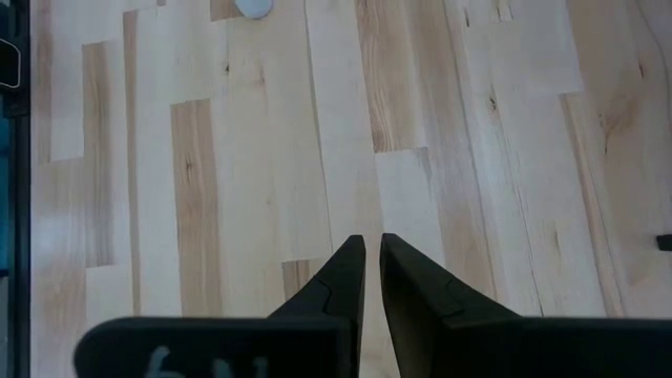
Tell me how far into the scene the surface at [635, 63] sits, measured from the camera.
268 mm
Give me the depth of the surface at [393, 287].
89 mm
Estimate depth: the surface at [224, 105].
299 mm
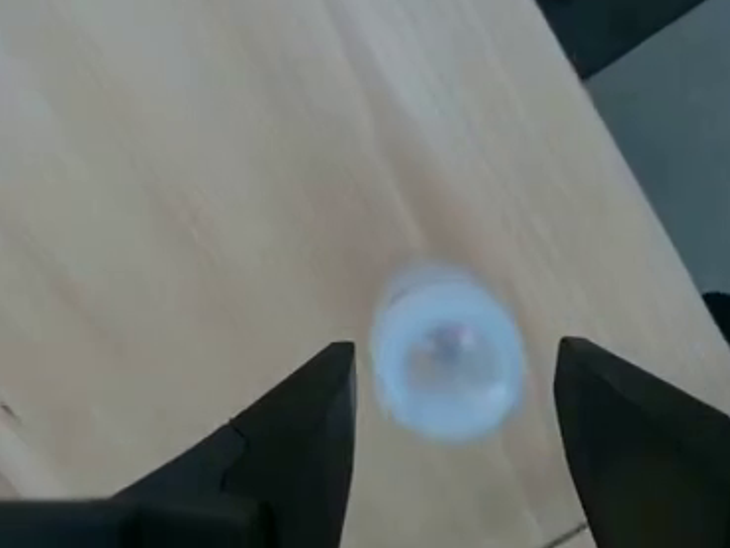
Tell me how far into the scene the surface at [12, 432] sits, measured from the camera.
352 mm
Give me the depth of the surface at [721, 165].
1009 mm
Estimate depth: the surface at [335, 475].
87 mm
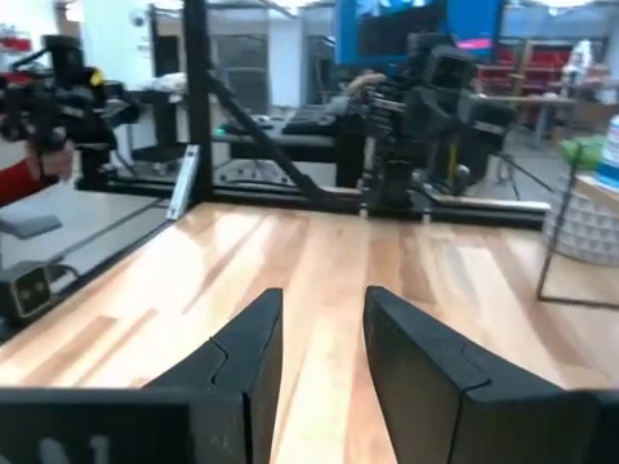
Tell me how far into the scene the surface at [400, 192] sits, measured from the camera.
787 mm
Give me the depth of the surface at [293, 74].
4529 mm
Estimate depth: the surface at [423, 233].
741 mm
